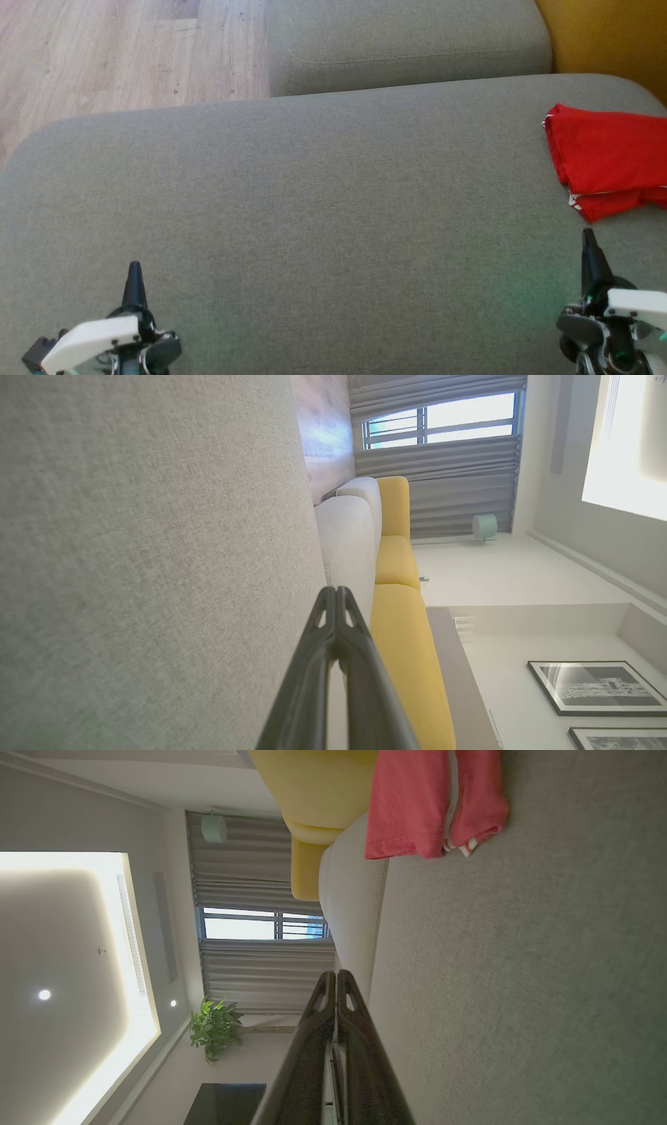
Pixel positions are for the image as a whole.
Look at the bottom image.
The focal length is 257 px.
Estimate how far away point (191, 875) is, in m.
3.37
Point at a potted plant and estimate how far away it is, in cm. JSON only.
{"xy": [216, 1029], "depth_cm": 326.7}
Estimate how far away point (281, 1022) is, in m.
3.96
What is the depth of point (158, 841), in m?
3.07
